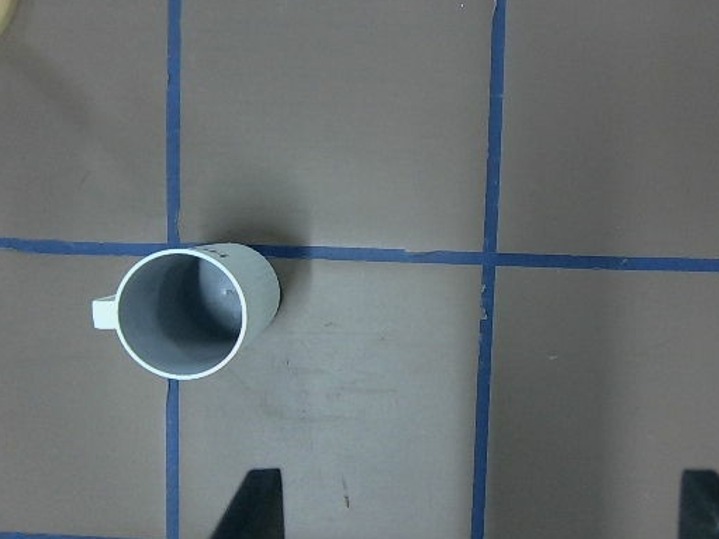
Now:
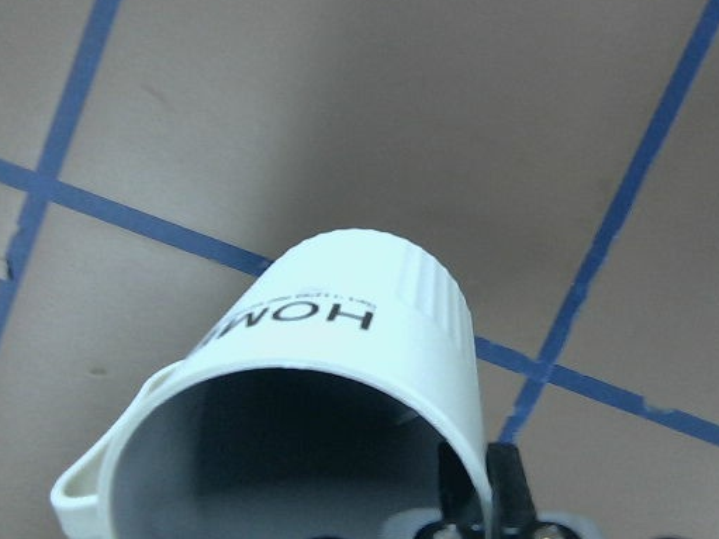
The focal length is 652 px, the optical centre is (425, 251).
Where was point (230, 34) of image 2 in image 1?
[567, 140]
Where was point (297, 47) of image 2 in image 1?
[605, 133]
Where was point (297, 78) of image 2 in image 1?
[610, 150]
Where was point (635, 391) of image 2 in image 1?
out of view
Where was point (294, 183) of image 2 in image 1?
[626, 209]
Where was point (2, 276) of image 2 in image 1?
[481, 317]
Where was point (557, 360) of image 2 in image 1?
out of view
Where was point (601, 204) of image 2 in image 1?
out of view
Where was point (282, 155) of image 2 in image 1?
[614, 195]
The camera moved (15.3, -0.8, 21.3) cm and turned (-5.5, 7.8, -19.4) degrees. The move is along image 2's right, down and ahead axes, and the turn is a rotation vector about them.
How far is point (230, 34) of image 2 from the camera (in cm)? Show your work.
Same point in image 1: (567, 140)
Lens distortion: small
Without the rotation = (567, 140) rotated by (5.5, -7.8, 19.4) degrees = (518, 118)
Parallax in x = 518 - 230 = 288 px
Pixels from centre = 518 - 425 = 93 px
Depth = (focal length * move right - pixels from centre * move ahead) / parallax = (652 * 15.3 - 93 * 21.3) / 288 = (9975.6 - 1980.9) / 288 = 7994.7 / 288 = 27.8 cm
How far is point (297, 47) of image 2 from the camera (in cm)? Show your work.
Same point in image 1: (605, 133)
Lens distortion: small
Without the rotation = (605, 133) rotated by (5.5, -7.8, 19.4) degrees = (555, 124)
Parallax in x = 555 - 297 = 258 px
Pixels from centre = 555 - 425 = 130 px
Depth = (focal length * move right - pixels from centre * move ahead) / parallax = (652 * 15.3 - 130 * 21.3) / 258 = (9975.6 - 2769) / 258 = 7206.6 / 258 = 27.9 cm
